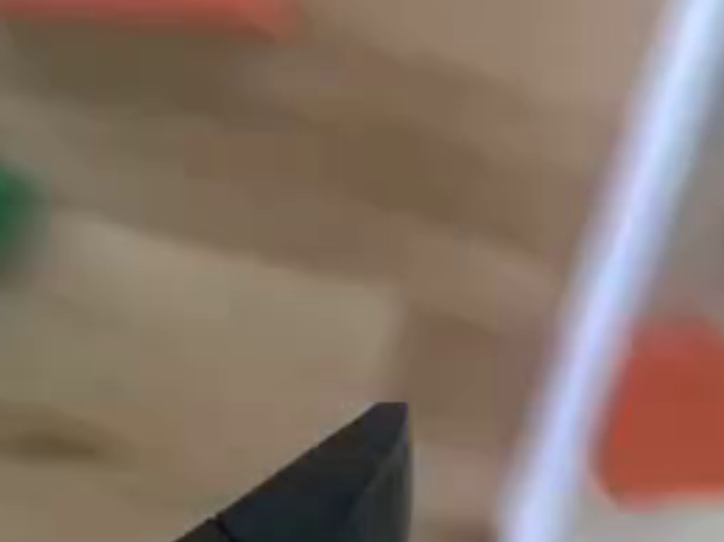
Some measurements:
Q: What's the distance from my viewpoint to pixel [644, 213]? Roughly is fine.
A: 0.20 metres.
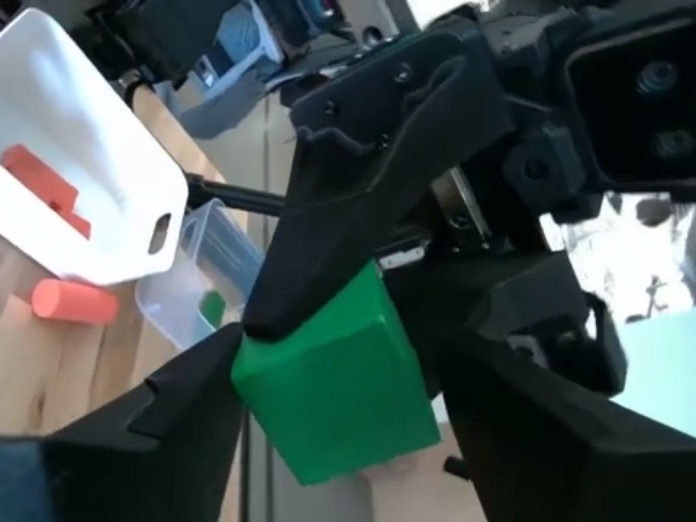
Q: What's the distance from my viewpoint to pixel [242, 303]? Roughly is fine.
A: 0.64 metres.
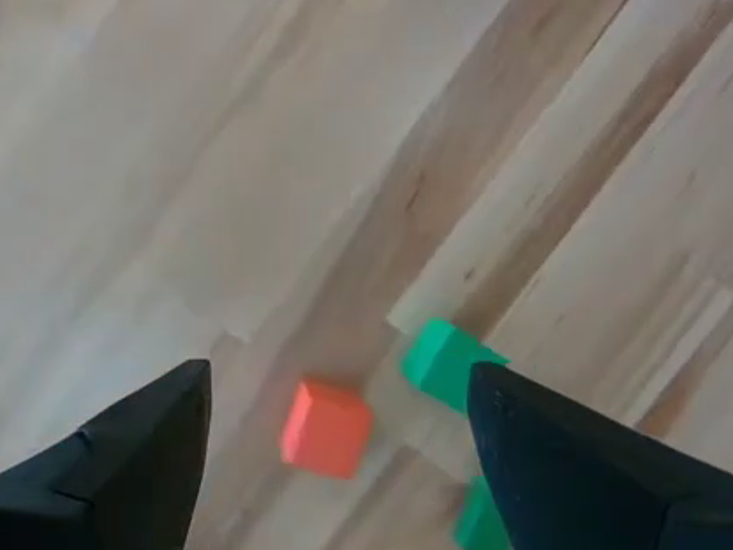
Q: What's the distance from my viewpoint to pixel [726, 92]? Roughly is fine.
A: 0.29 metres.
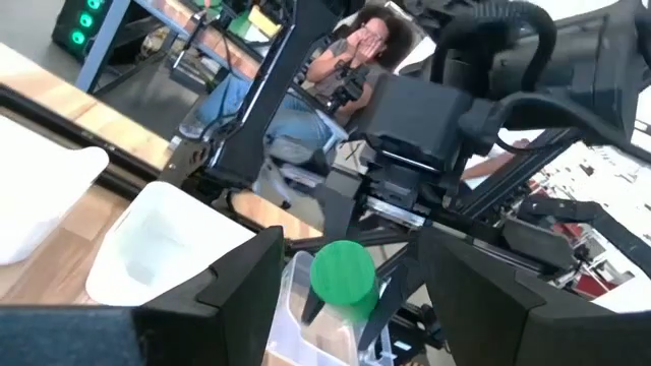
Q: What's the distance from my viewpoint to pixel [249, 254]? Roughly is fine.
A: 0.08 metres.
